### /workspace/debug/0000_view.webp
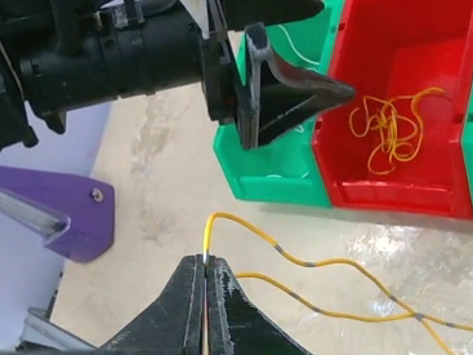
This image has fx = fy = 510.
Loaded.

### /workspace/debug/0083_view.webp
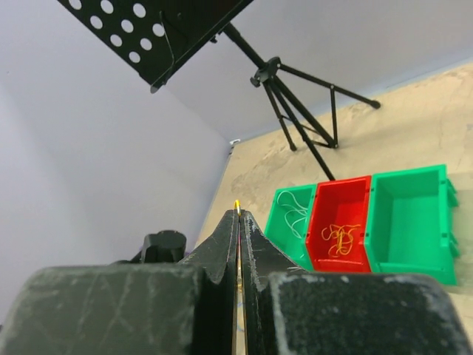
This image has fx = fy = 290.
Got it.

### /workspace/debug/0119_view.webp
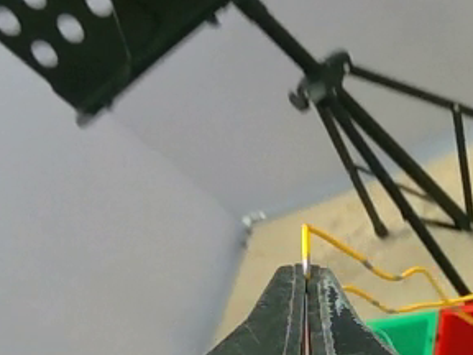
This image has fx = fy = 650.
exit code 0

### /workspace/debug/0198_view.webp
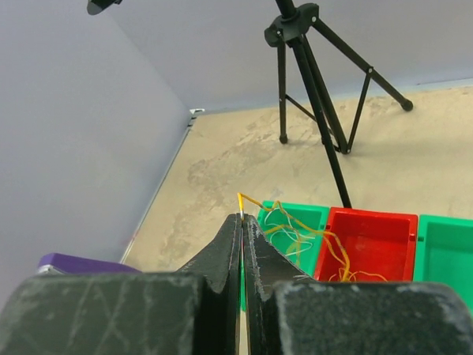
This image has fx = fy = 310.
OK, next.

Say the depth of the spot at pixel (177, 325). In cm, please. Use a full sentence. From the viewpoint of this photo, the spot at pixel (177, 325) is 3.1 centimetres away.
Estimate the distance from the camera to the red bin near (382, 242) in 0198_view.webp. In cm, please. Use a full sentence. From the lens, the red bin near (382, 242) in 0198_view.webp is about 47.3 centimetres away.
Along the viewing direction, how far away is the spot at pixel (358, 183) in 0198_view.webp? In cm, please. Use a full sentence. The spot at pixel (358, 183) in 0198_view.webp lies at roughly 55.7 centimetres from the camera.
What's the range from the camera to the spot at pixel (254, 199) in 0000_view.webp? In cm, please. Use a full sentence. The picture puts the spot at pixel (254, 199) in 0000_view.webp at a depth of 51.5 centimetres.
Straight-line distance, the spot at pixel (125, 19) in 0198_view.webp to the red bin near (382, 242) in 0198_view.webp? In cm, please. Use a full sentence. Measured point to point, the spot at pixel (125, 19) in 0198_view.webp and the red bin near (382, 242) in 0198_view.webp are 77.5 centimetres apart.
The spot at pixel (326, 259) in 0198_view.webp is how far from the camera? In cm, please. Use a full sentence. From where the picture was taken, the spot at pixel (326, 259) in 0198_view.webp is about 43.7 centimetres away.
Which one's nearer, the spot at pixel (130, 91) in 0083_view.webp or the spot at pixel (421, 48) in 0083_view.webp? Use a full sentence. When the spot at pixel (130, 91) in 0083_view.webp and the spot at pixel (421, 48) in 0083_view.webp are compared by distance to the camera, the closer is the spot at pixel (421, 48) in 0083_view.webp.
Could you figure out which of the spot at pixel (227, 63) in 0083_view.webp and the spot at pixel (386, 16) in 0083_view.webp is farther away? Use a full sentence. Between the spot at pixel (227, 63) in 0083_view.webp and the spot at pixel (386, 16) in 0083_view.webp, the one lying at greater depth is the spot at pixel (227, 63) in 0083_view.webp.
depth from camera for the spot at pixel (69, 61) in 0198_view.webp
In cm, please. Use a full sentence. The z-distance from the camera to the spot at pixel (69, 61) in 0198_view.webp is 71.3 centimetres.
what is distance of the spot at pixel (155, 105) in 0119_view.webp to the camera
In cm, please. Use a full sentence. Looking through the camera, the spot at pixel (155, 105) in 0119_view.webp is about 110.4 centimetres away.
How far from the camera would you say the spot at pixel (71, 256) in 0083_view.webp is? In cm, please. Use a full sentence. Along the camera's viewing axis, the spot at pixel (71, 256) in 0083_view.webp is 79.6 centimetres out.
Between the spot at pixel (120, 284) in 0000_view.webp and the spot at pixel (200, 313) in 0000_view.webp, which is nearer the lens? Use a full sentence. In the depth comparison of the spot at pixel (200, 313) in 0000_view.webp and the spot at pixel (120, 284) in 0000_view.webp, the closer one is the spot at pixel (200, 313) in 0000_view.webp.
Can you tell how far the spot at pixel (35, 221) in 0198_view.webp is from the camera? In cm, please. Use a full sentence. The depth of the spot at pixel (35, 221) in 0198_view.webp is 66.2 centimetres.
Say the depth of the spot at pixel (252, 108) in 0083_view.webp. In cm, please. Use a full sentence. Looking through the camera, the spot at pixel (252, 108) in 0083_view.webp is about 101.9 centimetres away.
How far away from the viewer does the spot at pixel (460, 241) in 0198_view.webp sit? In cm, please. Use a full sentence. The distance between the lens and the spot at pixel (460, 241) in 0198_view.webp is 39.5 centimetres.
